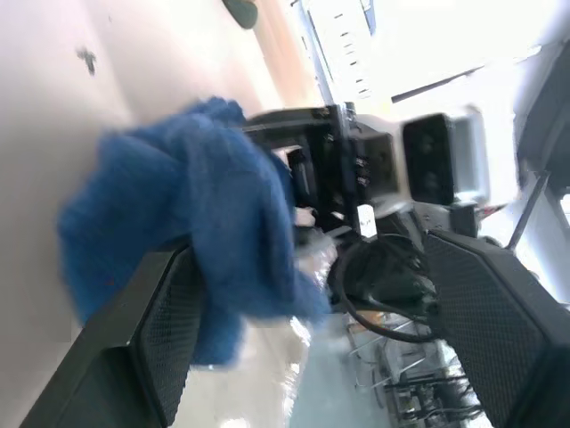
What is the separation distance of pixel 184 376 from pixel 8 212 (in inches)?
2.37

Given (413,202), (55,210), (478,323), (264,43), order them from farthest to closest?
1. (264,43)
2. (413,202)
3. (55,210)
4. (478,323)

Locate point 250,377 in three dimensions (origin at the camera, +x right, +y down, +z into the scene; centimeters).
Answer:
(-1.8, 8.1, 17.8)

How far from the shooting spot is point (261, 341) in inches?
7.84

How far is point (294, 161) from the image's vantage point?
196 mm

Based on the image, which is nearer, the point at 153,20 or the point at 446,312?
the point at 446,312

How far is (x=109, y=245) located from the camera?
0.097 metres

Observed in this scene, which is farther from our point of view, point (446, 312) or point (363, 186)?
point (363, 186)

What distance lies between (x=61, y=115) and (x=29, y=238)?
43 millimetres

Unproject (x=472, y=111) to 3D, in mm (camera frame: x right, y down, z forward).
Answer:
(74, -43, 138)

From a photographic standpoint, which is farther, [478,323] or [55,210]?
[55,210]

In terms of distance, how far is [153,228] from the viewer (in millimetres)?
100

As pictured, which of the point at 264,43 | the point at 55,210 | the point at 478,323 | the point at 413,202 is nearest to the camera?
the point at 478,323

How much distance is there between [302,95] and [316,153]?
12.35 inches

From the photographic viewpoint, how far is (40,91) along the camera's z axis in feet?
0.347

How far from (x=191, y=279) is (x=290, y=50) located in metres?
0.421

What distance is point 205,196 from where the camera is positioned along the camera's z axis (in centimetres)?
8.7

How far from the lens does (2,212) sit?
85mm

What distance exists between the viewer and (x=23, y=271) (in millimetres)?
86

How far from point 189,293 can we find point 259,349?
0.416 ft

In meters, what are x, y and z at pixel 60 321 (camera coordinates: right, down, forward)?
(-0.059, 0.027, 0.090)

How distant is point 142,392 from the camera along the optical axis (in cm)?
6.3
